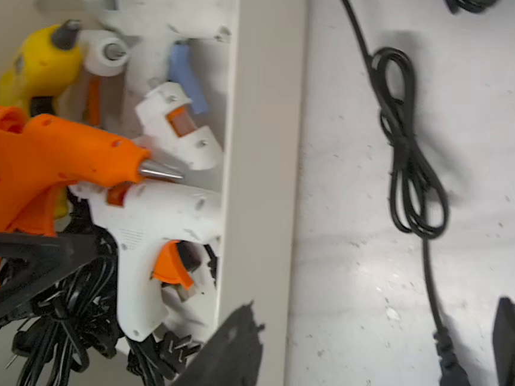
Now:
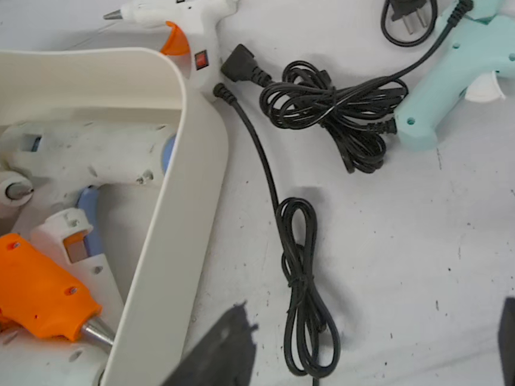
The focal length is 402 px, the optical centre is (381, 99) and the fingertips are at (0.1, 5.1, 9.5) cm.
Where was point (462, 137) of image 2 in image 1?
out of view
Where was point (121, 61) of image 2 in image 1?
out of view
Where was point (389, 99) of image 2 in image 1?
out of view
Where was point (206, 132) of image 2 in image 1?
out of view
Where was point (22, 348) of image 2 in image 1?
[153, 198]
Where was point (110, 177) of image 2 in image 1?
[190, 33]
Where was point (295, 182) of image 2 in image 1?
[387, 25]
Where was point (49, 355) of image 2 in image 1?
[177, 203]
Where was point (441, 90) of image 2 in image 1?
out of view
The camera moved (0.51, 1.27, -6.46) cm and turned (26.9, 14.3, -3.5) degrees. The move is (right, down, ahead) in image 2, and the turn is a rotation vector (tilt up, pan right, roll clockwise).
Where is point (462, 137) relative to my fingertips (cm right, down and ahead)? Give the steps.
In image 1: out of view, so can't triangulate
Depth by eye ≈ 28.2 cm
Right of the camera ≈ 5.7 cm
Down from the camera ≈ 2.5 cm
From the fingertips = (right, down, depth) - fingertips = (5.7, 2.5, 28.2) - (0.1, 5.1, 9.5) = (5.6, -2.6, 18.7) cm
Would closing now pinch that exact spot? no
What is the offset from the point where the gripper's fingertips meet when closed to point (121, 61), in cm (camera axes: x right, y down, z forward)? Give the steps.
In image 1: out of view, so can't triangulate
Depth by eye ≈ 27.1 cm
Right of the camera ≈ -17.5 cm
Down from the camera ≈ -2.4 cm
From the fingertips = (right, down, depth) - fingertips = (-17.5, -2.4, 27.1) - (0.1, 5.1, 9.5) = (-17.6, -7.5, 17.6) cm
Would closing now pinch that exact spot? no
